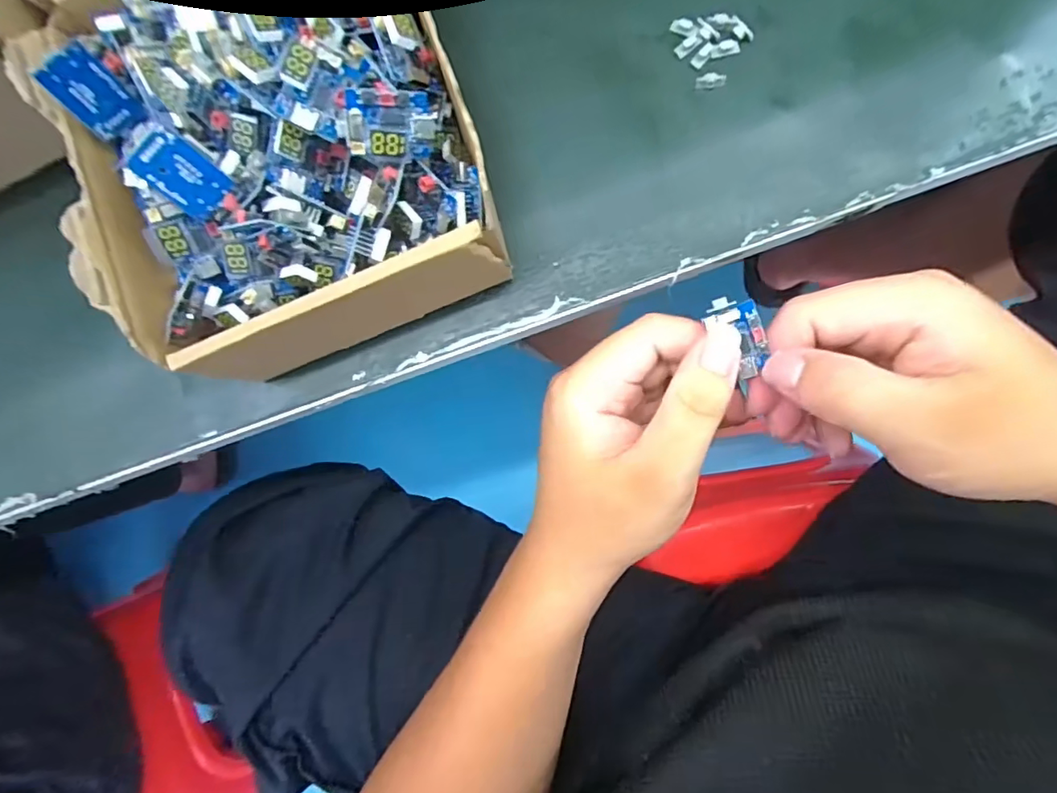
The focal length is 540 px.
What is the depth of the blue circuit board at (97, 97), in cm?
20.8
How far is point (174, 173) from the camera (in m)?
0.194
